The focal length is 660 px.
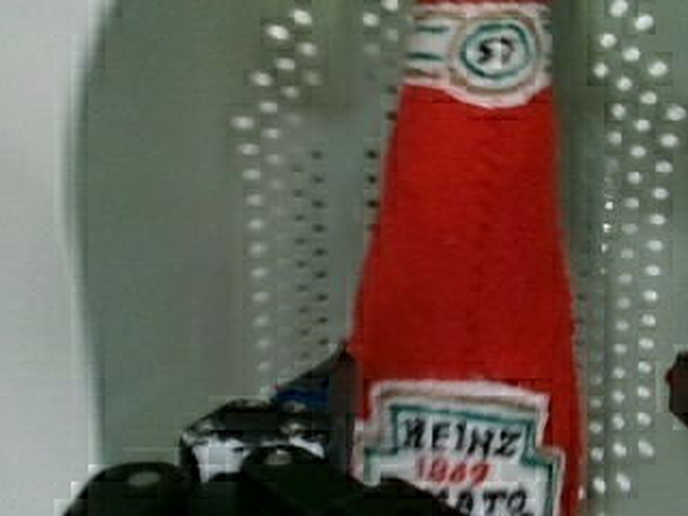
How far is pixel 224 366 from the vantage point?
7.75 inches

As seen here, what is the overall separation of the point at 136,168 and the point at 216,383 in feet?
0.217

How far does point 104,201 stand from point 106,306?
0.100ft

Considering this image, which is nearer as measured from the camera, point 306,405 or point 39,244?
point 306,405

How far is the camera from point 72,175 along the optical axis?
0.636ft

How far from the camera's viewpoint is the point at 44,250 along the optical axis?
0.638 feet

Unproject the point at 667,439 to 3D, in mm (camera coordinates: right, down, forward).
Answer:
(96, 54, 193)

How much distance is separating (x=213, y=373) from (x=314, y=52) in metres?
0.097

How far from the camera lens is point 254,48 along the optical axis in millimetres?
188

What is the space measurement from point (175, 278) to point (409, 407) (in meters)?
0.077

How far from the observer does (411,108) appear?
6.93 inches

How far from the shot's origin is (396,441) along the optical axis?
0.173 metres

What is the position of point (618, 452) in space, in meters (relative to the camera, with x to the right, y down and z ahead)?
(0.082, 0.058, 0.195)

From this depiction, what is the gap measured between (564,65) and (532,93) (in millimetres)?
21

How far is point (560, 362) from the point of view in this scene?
17.2 centimetres

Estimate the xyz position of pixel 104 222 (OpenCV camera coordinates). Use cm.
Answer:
(-6.8, -1.0, 19.4)

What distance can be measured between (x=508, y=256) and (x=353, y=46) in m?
0.075

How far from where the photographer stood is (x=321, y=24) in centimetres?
18.8

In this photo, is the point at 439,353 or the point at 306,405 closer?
the point at 306,405

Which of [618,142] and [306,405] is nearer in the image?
[306,405]

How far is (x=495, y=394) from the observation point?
170 millimetres
